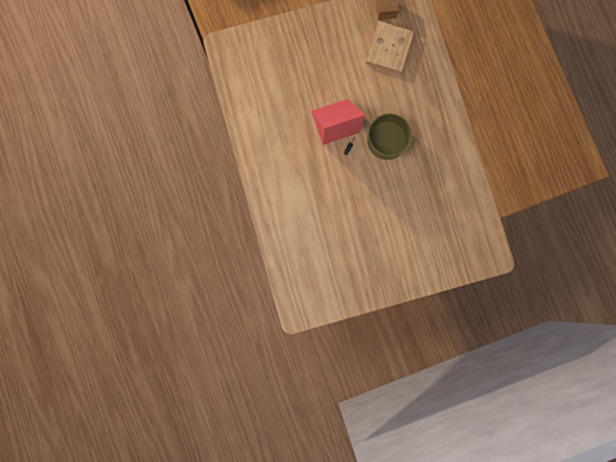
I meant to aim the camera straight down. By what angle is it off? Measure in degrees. About 7°.
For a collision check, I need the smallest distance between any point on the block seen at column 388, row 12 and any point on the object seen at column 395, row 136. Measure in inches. About 8 inches.
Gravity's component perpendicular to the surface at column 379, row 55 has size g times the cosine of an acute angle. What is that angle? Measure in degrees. About 1°.
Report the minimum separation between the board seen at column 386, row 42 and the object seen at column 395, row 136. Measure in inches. About 4 inches.
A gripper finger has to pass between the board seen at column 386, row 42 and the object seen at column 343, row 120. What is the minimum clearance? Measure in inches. About 3 inches.
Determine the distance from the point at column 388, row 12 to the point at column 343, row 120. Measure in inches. About 10 inches.
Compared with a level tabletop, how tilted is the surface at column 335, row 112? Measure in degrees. About 59°.
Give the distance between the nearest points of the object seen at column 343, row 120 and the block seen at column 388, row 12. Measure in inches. About 6 inches.
